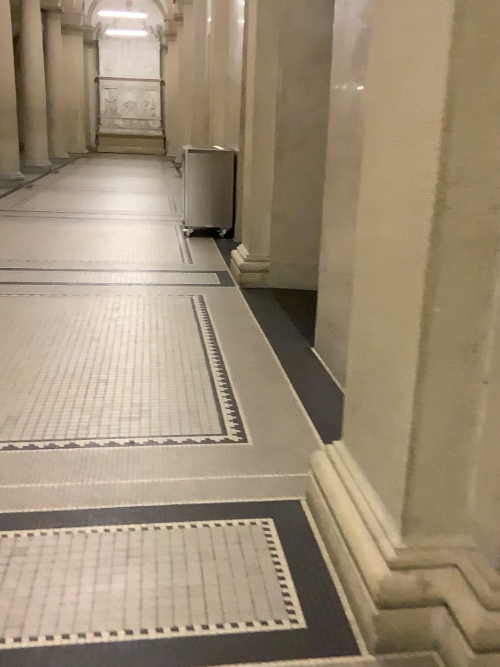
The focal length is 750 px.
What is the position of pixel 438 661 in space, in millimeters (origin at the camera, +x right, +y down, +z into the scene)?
(471, 817, 1852)

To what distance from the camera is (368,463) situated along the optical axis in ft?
7.21

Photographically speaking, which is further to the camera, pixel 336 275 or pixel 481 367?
pixel 336 275

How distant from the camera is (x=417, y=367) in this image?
1822 mm

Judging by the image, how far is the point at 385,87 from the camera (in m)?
2.06

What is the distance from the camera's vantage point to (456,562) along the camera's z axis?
6.21 ft

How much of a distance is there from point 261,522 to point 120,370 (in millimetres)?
1677

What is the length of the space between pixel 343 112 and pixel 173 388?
1.75 meters

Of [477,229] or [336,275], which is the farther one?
[336,275]

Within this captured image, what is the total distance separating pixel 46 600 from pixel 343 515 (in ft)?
2.95

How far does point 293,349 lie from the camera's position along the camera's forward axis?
443cm

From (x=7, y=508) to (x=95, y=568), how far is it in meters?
0.51

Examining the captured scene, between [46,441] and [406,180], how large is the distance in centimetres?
188

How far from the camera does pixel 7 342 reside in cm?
441

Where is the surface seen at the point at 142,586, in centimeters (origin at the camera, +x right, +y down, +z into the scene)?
(-31, 73, 214)

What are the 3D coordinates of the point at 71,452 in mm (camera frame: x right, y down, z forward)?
(-717, 477, 3008)

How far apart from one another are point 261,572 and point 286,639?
313 mm

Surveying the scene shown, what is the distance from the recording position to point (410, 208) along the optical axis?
2007 millimetres

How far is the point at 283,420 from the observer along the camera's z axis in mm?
3381

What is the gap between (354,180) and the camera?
395 centimetres
